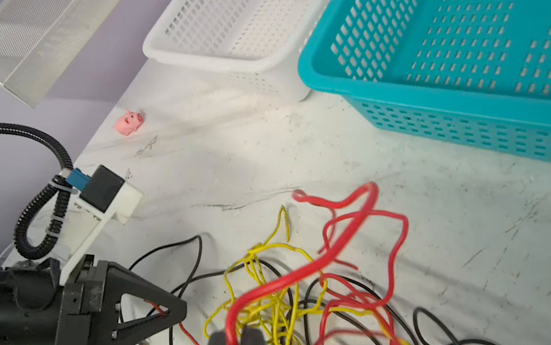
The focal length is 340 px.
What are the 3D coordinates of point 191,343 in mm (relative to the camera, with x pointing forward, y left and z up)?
(333, 85, -155)

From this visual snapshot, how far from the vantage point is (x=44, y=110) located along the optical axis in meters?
0.577

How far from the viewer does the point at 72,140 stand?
62.9 cm

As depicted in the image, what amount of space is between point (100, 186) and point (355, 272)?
225mm

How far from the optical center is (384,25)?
35.6 cm

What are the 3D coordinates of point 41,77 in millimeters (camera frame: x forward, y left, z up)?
(443, 336, 127)

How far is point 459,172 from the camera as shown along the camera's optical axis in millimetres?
306

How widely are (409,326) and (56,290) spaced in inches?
10.54

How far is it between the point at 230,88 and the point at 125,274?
29.0 centimetres

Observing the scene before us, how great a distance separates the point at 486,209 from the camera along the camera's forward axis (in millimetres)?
286

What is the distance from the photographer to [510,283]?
0.260 meters

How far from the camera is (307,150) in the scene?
38.4 centimetres

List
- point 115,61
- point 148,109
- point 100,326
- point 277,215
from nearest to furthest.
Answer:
point 100,326
point 277,215
point 148,109
point 115,61

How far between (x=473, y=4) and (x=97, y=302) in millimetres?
440

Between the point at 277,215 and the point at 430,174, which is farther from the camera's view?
the point at 277,215

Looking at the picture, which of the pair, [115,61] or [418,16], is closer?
[418,16]

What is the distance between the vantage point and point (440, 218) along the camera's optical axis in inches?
11.67

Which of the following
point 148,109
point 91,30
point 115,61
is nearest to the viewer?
point 91,30

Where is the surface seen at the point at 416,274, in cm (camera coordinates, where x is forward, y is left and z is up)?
(28.4, -10.6, -7.2)

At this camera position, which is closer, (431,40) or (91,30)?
(431,40)

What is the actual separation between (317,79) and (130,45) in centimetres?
54.7

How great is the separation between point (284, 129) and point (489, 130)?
0.678 ft

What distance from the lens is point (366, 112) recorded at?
1.049 ft
